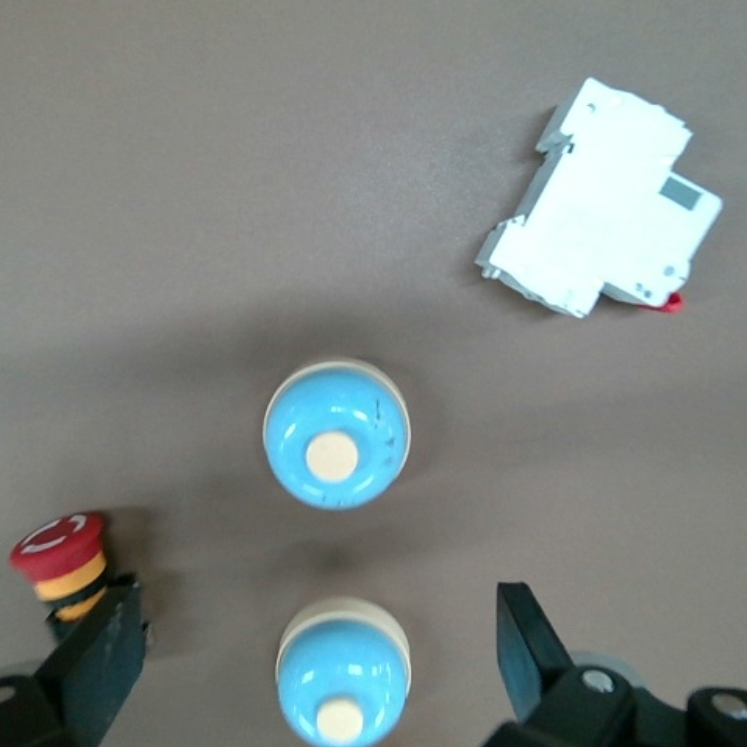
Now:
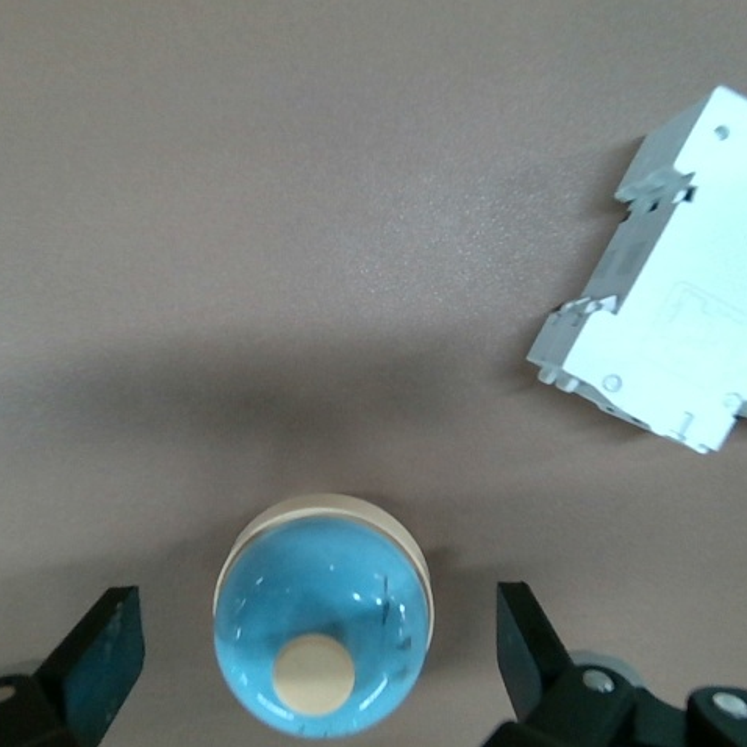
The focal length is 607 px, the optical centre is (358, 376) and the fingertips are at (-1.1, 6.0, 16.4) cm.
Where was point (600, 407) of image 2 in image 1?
[519, 291]
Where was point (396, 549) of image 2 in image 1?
[383, 387]
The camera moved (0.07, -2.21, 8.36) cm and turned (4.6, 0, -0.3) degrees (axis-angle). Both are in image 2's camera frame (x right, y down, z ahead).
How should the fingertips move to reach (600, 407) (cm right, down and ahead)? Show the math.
Same point in image 1: (519, 291)
Lens distortion: small
Without the rotation = (519, 291) rotated by (-4.6, 0, 0.3) degrees = (518, 341)
Shift in x = 518 − 600 = -82 px
Pixels from centre = 518 − 358 = 160 px
Depth = (focal length × move right − pixels from centre × move ahead) / shift = (607 × 0.07 − 160 × 8.36) / (-82) = (42.49 − 1337.6) / (-82) = -1295.11 / (-82) = 15.8 cm
Right of the camera = (x − centre x) × depth / focal length = (600 − 358) × 15.8 / 607 = 6.3 cm
Down from the camera = (y − centre y) × depth / focal length = (407 − 376) × 15.8 / 607 = 0.8 cm
Offset = (right, down, depth) − fingertips = (6.3, 0.8, 15.8) − (-1.1, 6.0, 16.4) = (7.4, -5.2, -0.6) cm
Between the fingers? no
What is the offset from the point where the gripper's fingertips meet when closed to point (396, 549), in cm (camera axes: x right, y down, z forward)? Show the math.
Same point in image 1: (383, 387)
Lens distortion: small
Without the rotation = (383, 387) rotated by (-4.6, 0, 0.3) degrees = (383, 436)
Shift in y = 436 − 549 = -113 px
Pixels from centre = 436 − 376 = 60 px
Depth = (focal length × move down − pixels from centre × move ahead) / shift = (607 × (-2.21) − 60 × 8.36) / (-113) = (-1341.47 − 501.6) / (-113) = -1843.07 / (-113) = 16.3 cm
Right of the camera = (x − centre x) × depth / focal length = (396 − 358) × 16.3 / 607 = 1.0 cm
Down from the camera = (y − centre y) × depth / focal length = (549 − 376) × 16.3 / 607 = 4.6 cm
Offset = (right, down, depth) − fingertips = (1.0, 4.6, 16.3) − (-1.1, 6.0, 16.4) = (2.1, -1.4, -0.1) cm
Between the fingers? maybe
